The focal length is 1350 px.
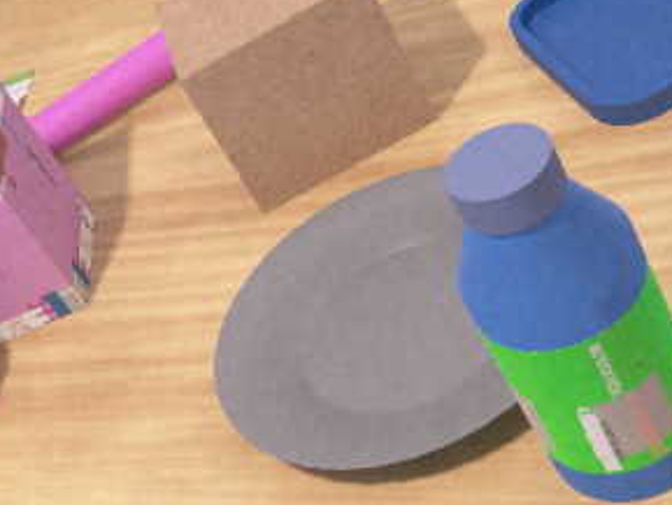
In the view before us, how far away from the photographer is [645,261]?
0.40 m

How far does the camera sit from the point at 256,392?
51.9cm

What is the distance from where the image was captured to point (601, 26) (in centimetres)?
60.4

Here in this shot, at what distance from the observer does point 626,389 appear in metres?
0.40

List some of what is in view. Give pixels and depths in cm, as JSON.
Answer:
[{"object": "box", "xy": [291, 61], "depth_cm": 57.6}, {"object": "plate", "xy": [359, 336], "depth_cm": 52.9}, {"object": "bottle", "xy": [575, 319], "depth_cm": 38.2}]

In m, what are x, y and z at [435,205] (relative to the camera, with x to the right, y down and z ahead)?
(0.039, -0.018, 0.554)

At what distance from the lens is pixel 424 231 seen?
0.55 metres

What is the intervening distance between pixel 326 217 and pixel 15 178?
0.14 m

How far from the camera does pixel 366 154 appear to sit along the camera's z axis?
612 millimetres

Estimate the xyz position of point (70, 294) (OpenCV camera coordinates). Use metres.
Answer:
(-0.122, 0.019, 0.619)

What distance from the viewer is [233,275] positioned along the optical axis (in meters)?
0.59

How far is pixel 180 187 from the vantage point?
663mm
